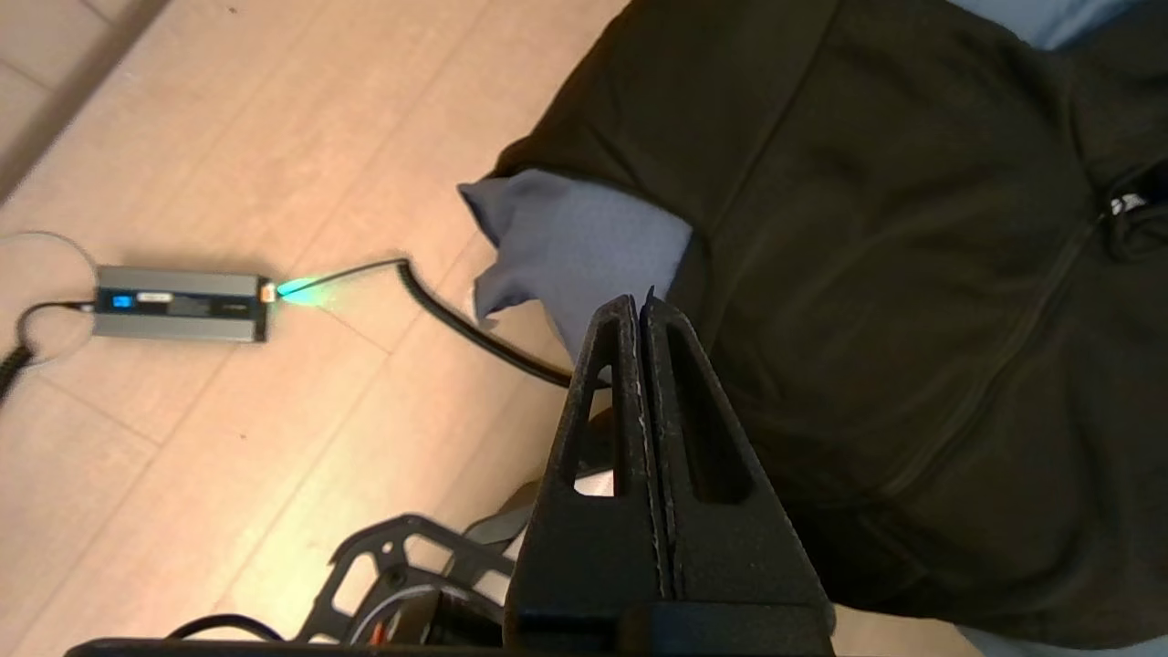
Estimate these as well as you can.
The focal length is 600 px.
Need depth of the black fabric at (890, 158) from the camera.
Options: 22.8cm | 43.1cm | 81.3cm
43.1cm
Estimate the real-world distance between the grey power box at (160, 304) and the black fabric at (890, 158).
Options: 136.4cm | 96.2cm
96.2cm
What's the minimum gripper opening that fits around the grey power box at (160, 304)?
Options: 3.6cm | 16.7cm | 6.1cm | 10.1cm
10.1cm
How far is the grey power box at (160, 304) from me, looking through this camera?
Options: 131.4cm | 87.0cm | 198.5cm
87.0cm
